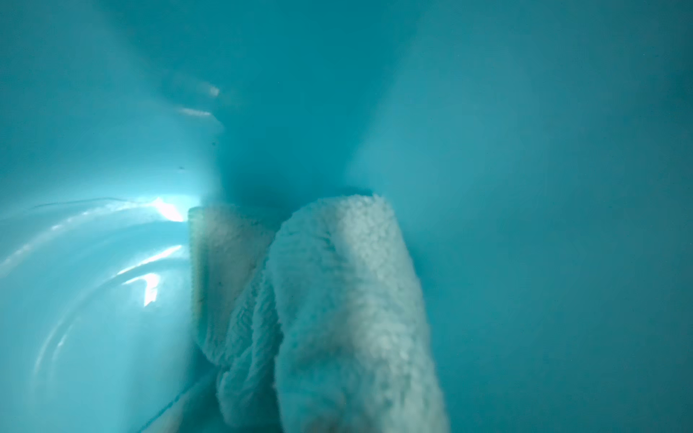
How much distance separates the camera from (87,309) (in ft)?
0.332

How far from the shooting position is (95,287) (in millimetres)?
102

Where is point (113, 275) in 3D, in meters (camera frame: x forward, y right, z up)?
(0.105, -0.097, -0.026)

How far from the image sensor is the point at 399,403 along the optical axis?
0.066 meters

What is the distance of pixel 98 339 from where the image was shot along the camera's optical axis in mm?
103

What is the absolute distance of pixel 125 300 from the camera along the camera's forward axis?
0.109 m

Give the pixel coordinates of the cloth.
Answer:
(349, 300)

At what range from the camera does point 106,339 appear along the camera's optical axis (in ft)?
0.344

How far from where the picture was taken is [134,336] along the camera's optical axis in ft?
0.363

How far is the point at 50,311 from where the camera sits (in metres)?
0.094
